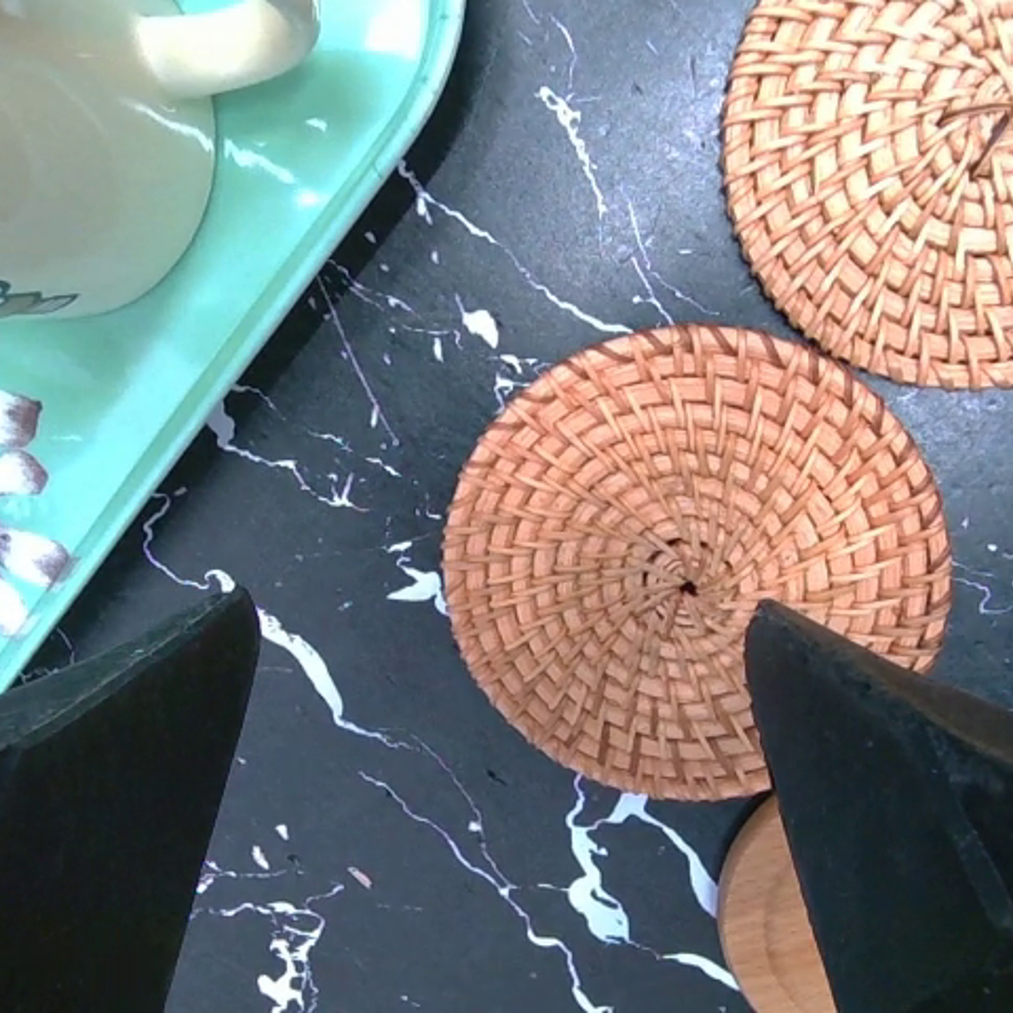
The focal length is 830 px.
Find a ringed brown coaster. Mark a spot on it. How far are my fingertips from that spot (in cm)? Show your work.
Where the fingertips would meet: pixel (495, 617), depth ≈ 14.9 cm
Ringed brown coaster: pixel (682, 475), depth ≈ 16.1 cm
Ahead = object depth − fingertip depth = 16.1 − 14.9 = 1.2 cm
Right of the fingertips ≈ 3.6 cm
Down from the fingertips ≈ -2.6 cm
Total distance = √(ahead² + right² + down²) = √(1.2² + 3.6² + (-2.6)²) = 4.6 cm
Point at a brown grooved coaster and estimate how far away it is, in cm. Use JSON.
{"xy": [767, 938], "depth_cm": 19.4}
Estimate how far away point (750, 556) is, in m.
0.162
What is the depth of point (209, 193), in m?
0.176
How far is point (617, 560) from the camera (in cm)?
16.7
